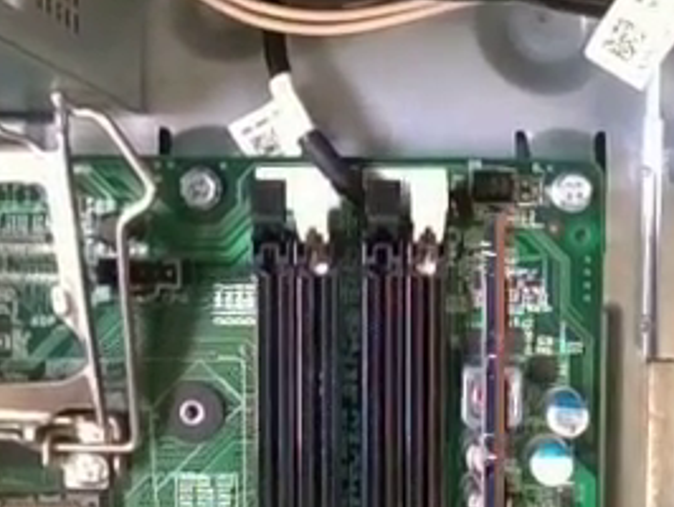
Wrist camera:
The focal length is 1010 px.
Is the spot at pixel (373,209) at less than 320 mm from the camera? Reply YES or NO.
YES
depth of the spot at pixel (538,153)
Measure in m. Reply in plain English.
The spot at pixel (538,153) sits 0.20 m from the camera.
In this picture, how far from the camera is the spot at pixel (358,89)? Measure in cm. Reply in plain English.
From where the picture was taken, the spot at pixel (358,89) is about 20 cm away.
